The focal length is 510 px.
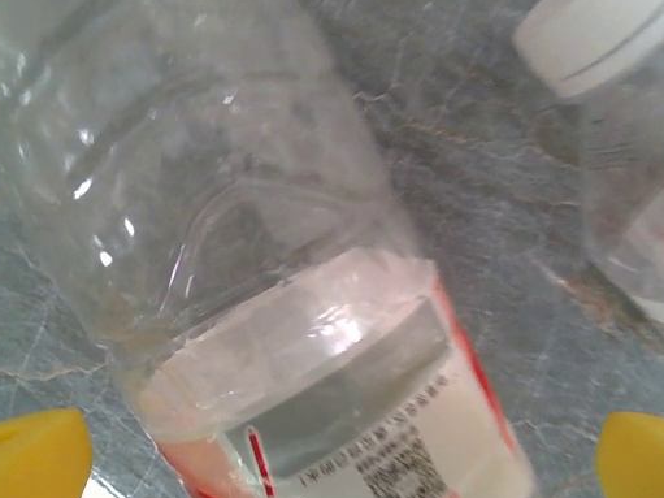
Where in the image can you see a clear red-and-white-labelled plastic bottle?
(304, 325)

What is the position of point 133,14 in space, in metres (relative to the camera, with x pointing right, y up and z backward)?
(-0.049, 0.057, -0.124)

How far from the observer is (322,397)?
0.267 ft

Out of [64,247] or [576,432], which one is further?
[576,432]

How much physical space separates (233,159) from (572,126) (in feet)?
0.326

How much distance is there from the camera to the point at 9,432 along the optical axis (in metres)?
0.081

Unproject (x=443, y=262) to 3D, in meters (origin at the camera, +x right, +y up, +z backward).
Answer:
(0.032, -0.004, -0.147)

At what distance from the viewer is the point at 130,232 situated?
129 mm

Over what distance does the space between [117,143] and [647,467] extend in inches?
5.06

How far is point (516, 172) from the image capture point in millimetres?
148

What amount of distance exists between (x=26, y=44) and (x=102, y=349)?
7.6 centimetres

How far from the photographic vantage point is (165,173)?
0.420 ft

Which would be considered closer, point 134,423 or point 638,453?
point 638,453

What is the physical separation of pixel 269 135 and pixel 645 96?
0.089 m

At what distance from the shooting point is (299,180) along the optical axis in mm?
136

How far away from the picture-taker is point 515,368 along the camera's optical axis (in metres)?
0.155

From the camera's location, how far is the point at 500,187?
14.8 cm

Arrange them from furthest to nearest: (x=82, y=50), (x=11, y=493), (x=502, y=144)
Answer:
1. (x=502, y=144)
2. (x=82, y=50)
3. (x=11, y=493)
